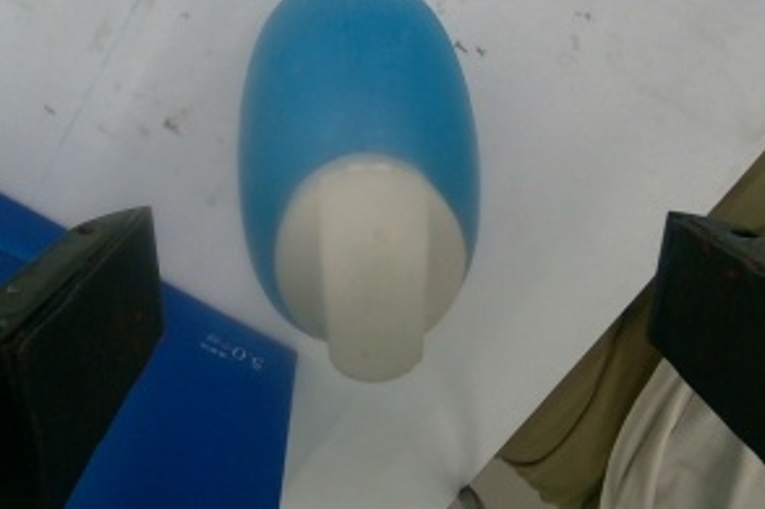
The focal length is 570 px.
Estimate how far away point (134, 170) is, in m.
0.284
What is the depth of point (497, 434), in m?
0.339
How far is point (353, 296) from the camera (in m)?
0.088
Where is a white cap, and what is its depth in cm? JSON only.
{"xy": [369, 262], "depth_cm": 8.8}
